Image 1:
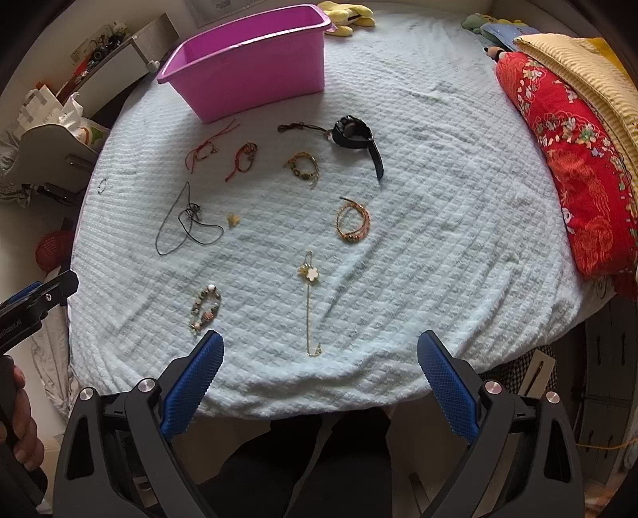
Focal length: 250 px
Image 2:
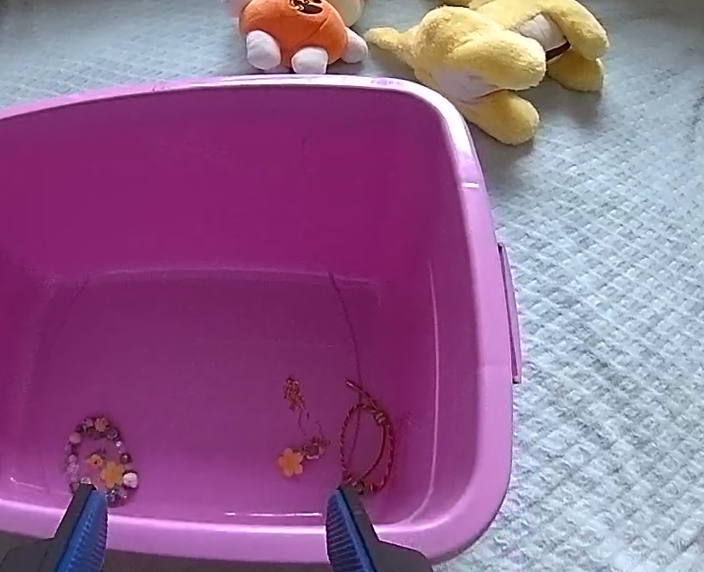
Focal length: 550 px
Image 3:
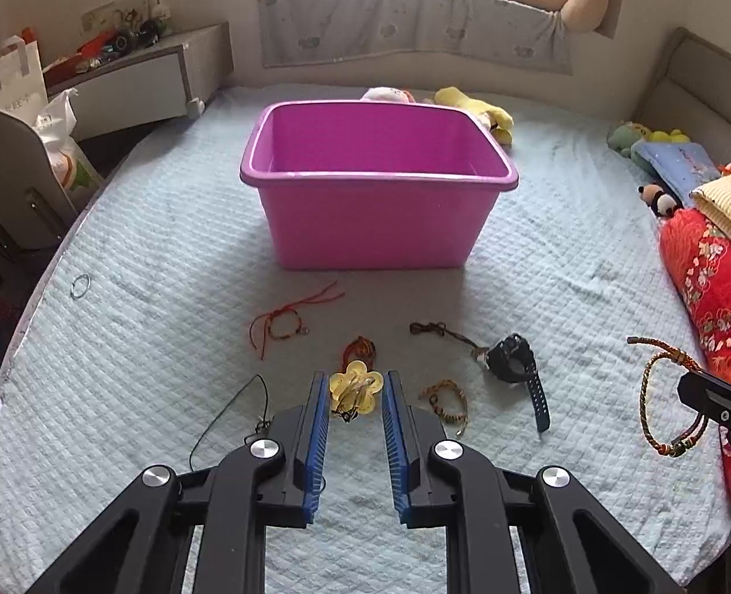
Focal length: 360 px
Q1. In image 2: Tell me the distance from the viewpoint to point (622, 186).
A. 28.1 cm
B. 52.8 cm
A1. B. 52.8 cm

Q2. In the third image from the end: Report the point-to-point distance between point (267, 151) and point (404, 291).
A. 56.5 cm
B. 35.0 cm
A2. B. 35.0 cm

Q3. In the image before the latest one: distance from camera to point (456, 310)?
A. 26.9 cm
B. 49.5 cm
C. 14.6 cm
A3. A. 26.9 cm

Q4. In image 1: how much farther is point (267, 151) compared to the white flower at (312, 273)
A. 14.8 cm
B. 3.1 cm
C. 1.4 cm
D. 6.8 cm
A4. D. 6.8 cm

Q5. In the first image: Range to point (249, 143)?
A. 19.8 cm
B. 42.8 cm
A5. B. 42.8 cm

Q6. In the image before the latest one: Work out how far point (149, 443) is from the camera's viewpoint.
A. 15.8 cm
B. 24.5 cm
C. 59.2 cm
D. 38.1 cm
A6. D. 38.1 cm

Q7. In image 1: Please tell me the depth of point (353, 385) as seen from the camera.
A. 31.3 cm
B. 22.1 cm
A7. A. 31.3 cm

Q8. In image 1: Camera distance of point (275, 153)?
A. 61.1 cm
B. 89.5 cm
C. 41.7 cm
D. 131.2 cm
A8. C. 41.7 cm

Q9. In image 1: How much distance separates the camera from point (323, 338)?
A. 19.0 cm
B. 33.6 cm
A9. B. 33.6 cm

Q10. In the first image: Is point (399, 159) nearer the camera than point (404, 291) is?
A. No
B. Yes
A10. A. No

